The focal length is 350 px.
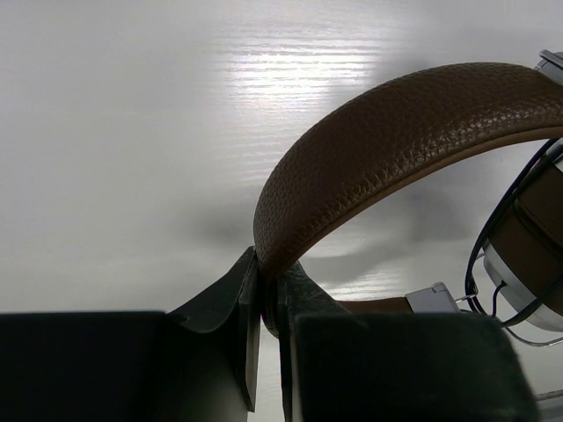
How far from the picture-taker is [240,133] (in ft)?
0.70

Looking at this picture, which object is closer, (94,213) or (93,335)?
(93,335)

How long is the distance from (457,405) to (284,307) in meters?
0.06

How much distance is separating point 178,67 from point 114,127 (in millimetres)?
51

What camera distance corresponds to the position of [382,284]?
9.64 inches

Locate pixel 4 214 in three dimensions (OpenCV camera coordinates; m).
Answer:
(-0.157, -0.001, 0.191)

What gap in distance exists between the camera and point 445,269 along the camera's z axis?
0.25m

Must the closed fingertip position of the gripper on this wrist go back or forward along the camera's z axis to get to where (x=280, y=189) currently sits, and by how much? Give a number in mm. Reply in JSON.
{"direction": "back", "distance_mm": 38}

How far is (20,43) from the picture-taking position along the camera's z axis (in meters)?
0.18

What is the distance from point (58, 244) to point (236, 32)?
163 millimetres

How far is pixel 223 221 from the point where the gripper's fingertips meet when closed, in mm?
75

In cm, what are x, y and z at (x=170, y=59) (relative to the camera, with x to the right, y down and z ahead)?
(-6.6, -9.1, 19.9)

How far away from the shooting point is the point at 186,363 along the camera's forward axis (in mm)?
48

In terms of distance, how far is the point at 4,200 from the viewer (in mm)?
190

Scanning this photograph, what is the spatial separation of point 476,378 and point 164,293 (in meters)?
0.21

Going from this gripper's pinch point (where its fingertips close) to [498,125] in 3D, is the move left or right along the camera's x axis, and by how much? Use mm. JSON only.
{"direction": "right", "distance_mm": 59}

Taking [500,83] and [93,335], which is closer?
[93,335]

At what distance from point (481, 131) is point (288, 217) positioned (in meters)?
0.06

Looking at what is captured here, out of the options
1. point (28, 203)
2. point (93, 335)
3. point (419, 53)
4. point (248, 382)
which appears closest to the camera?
point (93, 335)

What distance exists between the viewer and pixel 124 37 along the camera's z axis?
0.631ft

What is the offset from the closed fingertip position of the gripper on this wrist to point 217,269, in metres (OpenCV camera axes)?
(-0.036, 0.018, 0.070)

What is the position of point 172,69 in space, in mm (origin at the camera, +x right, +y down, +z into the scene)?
(-65, -85, 200)

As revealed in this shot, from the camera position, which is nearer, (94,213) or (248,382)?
(248,382)

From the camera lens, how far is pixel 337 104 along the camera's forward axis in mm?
222

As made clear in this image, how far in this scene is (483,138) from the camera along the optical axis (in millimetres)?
85

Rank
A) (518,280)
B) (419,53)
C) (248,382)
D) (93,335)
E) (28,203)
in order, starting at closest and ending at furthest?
1. (93,335)
2. (248,382)
3. (518,280)
4. (28,203)
5. (419,53)

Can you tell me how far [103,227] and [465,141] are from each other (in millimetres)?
194
